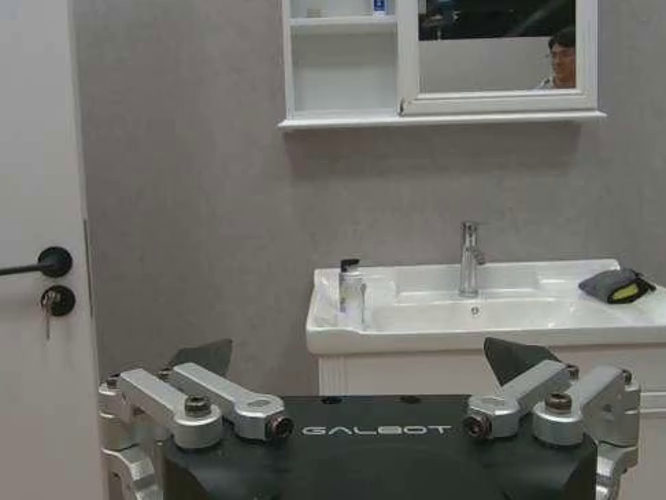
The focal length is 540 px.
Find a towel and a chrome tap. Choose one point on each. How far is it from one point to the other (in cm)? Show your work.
Towel: pixel (615, 286), depth ~ 123.1 cm
Chrome tap: pixel (473, 256), depth ~ 134.4 cm
Offset across the image ~ 30.5 cm
Depth offset = 134.4 - 123.1 = 11.3 cm
Straight-line distance = sqrt(offset across the image**2 + depth offset**2) = sqrt(30.5**2 + 11.3**2) = 32.5 cm
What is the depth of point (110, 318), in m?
1.465
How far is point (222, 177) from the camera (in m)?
1.418
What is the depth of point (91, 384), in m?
0.873
